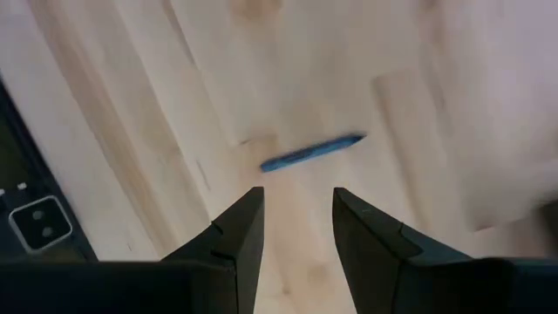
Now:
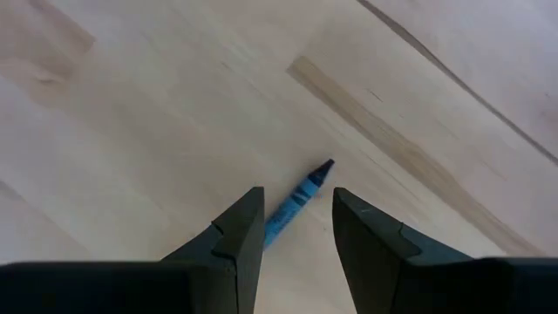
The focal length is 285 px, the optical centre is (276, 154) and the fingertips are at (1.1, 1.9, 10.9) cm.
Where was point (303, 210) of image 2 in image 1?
[333, 152]
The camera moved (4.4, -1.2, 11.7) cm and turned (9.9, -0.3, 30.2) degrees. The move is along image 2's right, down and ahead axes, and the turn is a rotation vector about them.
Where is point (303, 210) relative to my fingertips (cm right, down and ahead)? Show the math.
Match in image 1: (333, 152)
Lens distortion: small
With the camera's turn undone = (333, 152) rotated by (-9.9, 0.3, -30.2) degrees = (339, 170)
Shift in y = 170 - 210 = -40 px
Pixels from centre = 170 - 154 = 16 px
Depth = (focal length × move down - pixels from centre × move ahead) / shift = (285 × (-1.2) - 16 × 11.7) / (-40) = (-342 - 187.2) / (-40) = -529.2 / (-40) = 13.2 cm
Right of the camera = (x - centre x) × depth / focal length = (303 - 276) × 13.2 / 285 = 1.3 cm
Down from the camera = (y - centre y) × depth / focal length = (210 - 154) × 13.2 / 285 = 2.6 cm
Offset = (right, down, depth) - fingertips = (1.3, 2.6, 13.2) - (1.1, 1.9, 10.9) = (0.2, 0.7, 2.3) cm
If I closed now, would that point be between the fingertips? no
